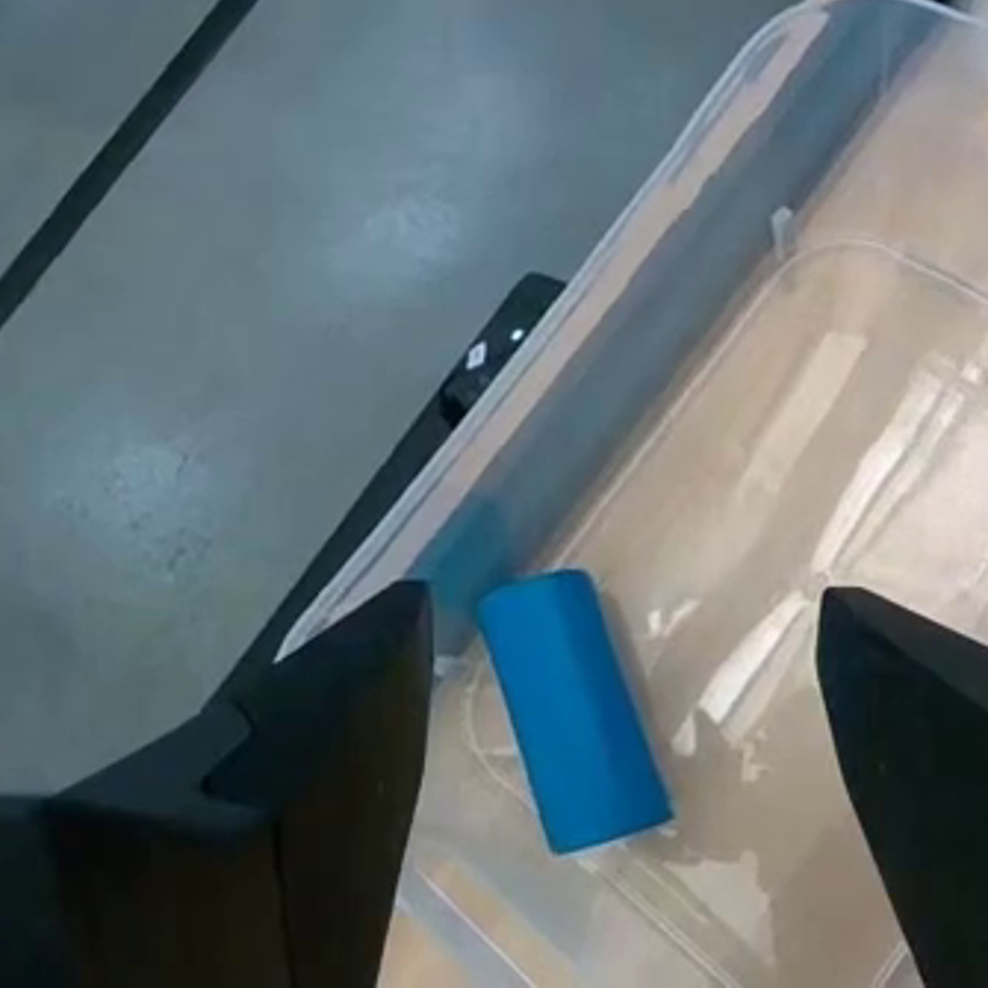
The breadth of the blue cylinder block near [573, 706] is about 2.9 centimetres.
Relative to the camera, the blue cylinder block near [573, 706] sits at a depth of 21.6 centimetres.
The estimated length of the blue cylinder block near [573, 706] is 6.2 centimetres.
